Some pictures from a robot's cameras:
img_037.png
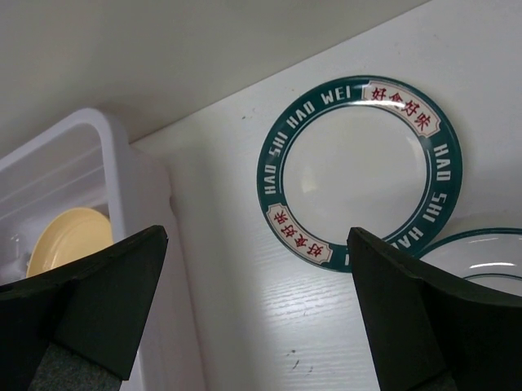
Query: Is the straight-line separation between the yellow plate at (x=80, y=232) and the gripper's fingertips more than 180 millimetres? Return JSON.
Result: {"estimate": true}
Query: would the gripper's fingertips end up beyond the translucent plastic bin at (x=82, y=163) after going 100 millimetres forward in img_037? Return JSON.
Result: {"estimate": false}
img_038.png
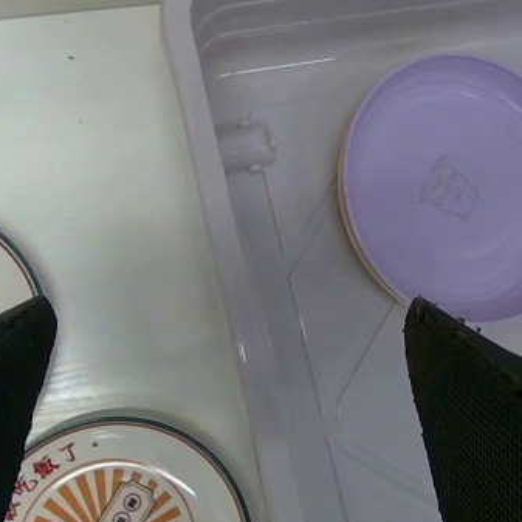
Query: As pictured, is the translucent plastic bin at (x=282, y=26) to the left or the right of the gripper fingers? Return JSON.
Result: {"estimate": "right"}
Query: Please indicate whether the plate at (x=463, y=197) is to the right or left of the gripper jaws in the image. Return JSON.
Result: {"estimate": "right"}
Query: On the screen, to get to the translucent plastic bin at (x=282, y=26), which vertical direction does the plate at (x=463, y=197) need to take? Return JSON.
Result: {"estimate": "up"}
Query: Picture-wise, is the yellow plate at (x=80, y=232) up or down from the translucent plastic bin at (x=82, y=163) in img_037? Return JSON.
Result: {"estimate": "down"}
